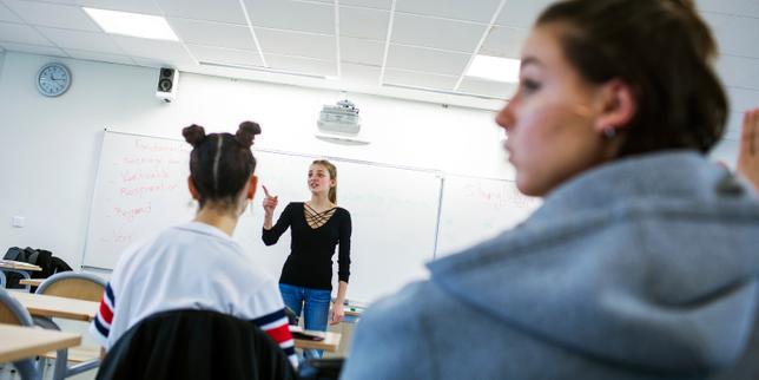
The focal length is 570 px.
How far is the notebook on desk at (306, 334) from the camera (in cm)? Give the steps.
Opposite edges: (290, 330), (324, 339)
True size ≈ 11.4 cm
Size in the image = sqrt((324 - 290)^2 + (339 - 330)^2) = 35 px
Depth = focal length * true size / size in the image = 570 * 11.4 / 35 = 185.7 cm
